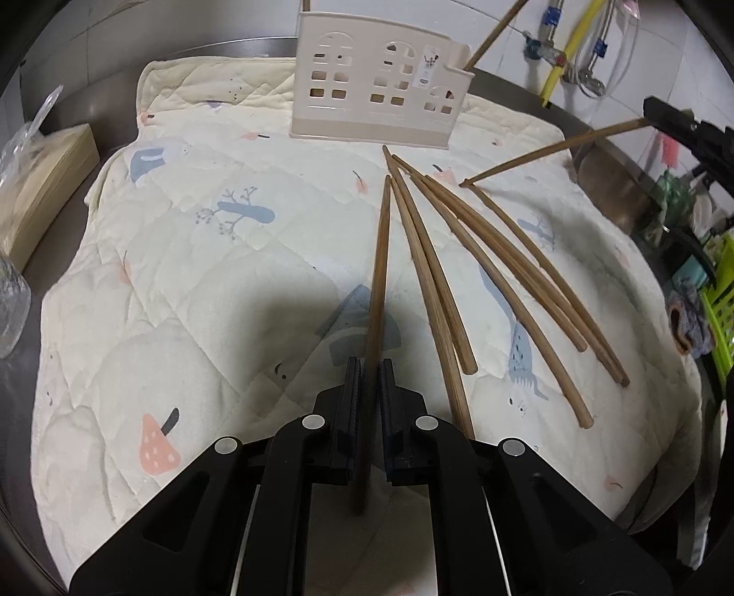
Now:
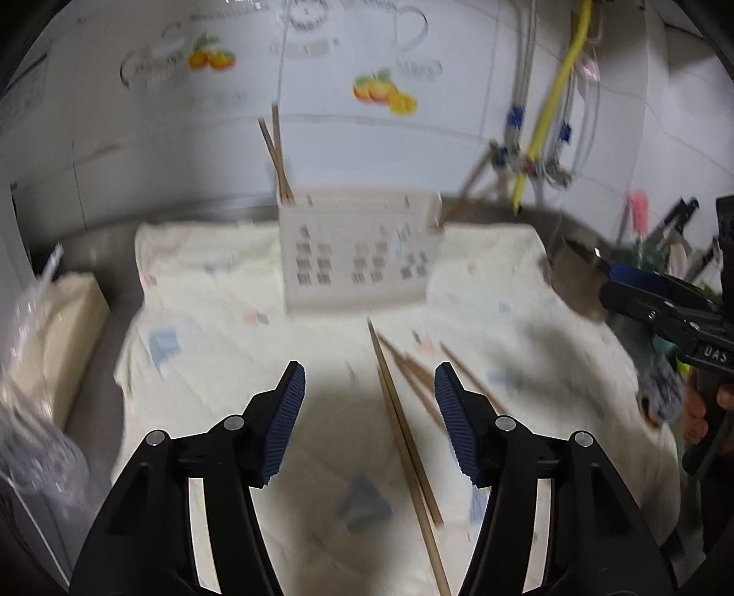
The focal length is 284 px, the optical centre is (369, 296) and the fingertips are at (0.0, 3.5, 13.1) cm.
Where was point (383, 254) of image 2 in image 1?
[407, 79]
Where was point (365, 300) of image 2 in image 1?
[382, 129]
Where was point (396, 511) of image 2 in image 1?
[408, 335]
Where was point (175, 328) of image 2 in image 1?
[163, 147]
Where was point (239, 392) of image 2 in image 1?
[219, 190]
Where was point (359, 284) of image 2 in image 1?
[378, 105]
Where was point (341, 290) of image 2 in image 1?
[357, 112]
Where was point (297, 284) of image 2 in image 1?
[309, 97]
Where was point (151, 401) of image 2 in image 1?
[116, 210]
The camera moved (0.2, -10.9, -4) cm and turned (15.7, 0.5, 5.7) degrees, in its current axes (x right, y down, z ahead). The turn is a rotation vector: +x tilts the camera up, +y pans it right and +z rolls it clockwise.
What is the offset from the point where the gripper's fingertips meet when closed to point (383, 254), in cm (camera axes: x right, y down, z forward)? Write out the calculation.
Same point in image 1: (407, 79)
Lens distortion: too large to triangulate
Estimated depth ≈ 31.3 cm
Right of the camera = (x − centre x) × depth / focal length = (383 − 369) × 31.3 / 284 = 1.5 cm
Down from the camera = (y − centre y) × depth / focal length = (254 − 296) × 31.3 / 284 = -4.6 cm
From the fingertips = (right, down, depth) − fingertips = (1.5, -4.6, 31.3) − (0.0, 3.5, 13.1) = (1.5, -8.1, 18.2) cm
Between the fingers? no
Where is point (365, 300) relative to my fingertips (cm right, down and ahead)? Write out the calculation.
Same point in image 1: (382, 129)
Lens distortion: too large to triangulate
Estimated depth ≈ 34.6 cm
Right of the camera = (x − centre x) × depth / focal length = (365 − 369) × 34.6 / 284 = -0.5 cm
Down from the camera = (y − centre y) × depth / focal length = (300 − 296) × 34.6 / 284 = 0.5 cm
From the fingertips = (right, down, depth) − fingertips = (-0.5, 0.5, 34.6) − (0.0, 3.5, 13.1) = (-0.5, -3.0, 21.5) cm
Between the fingers? no
